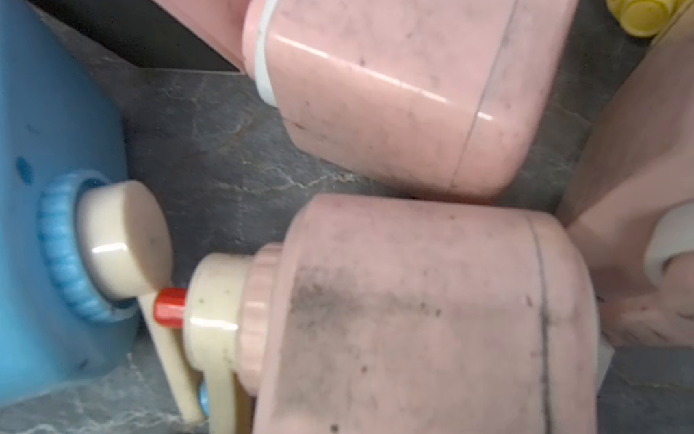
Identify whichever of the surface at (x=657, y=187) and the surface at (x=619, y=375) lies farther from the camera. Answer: the surface at (x=619, y=375)
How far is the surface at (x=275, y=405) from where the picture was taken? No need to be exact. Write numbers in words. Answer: seven centimetres
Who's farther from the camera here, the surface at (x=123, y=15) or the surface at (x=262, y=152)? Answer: the surface at (x=262, y=152)
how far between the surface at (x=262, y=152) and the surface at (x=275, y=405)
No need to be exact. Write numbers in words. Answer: nine centimetres
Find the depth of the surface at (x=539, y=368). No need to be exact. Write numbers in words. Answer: seven centimetres
